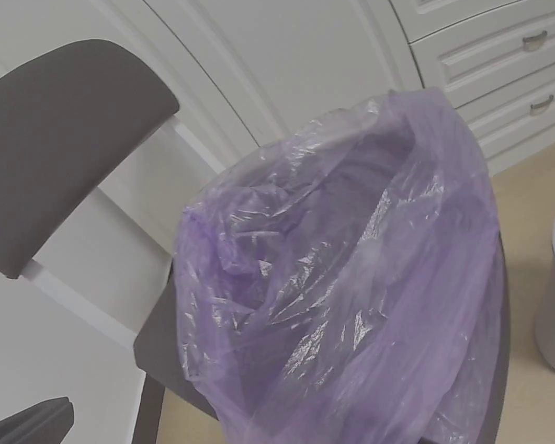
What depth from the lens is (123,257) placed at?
0.82 meters

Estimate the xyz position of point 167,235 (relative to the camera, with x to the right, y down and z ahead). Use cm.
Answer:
(-31.6, 3.4, 74.6)

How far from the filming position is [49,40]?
39.6cm

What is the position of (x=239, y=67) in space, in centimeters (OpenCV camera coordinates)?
(-6.0, -31.8, 52.9)

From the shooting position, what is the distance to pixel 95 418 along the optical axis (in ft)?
1.53

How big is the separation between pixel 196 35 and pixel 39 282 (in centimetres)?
52.1

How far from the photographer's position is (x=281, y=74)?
0.55m

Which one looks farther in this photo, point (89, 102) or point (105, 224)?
point (105, 224)

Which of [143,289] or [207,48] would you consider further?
[143,289]

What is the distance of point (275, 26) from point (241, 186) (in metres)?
0.39

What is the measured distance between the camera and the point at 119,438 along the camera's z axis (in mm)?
491

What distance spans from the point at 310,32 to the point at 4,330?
0.92m

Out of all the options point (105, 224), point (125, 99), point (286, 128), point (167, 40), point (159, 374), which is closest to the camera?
point (159, 374)

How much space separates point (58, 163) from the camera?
0.843ft

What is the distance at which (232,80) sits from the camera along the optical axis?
0.54 m

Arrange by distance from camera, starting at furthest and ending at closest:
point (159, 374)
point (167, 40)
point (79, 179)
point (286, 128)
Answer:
point (286, 128)
point (167, 40)
point (79, 179)
point (159, 374)

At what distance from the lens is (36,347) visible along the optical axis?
0.42 m

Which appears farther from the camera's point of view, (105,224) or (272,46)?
(105,224)

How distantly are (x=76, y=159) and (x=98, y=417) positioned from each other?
65.4cm

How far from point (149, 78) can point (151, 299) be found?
73.7 cm

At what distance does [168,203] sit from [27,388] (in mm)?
590

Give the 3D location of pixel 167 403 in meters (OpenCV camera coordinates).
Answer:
(-0.320, 0.574, 0.682)

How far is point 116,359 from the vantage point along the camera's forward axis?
62.2 centimetres
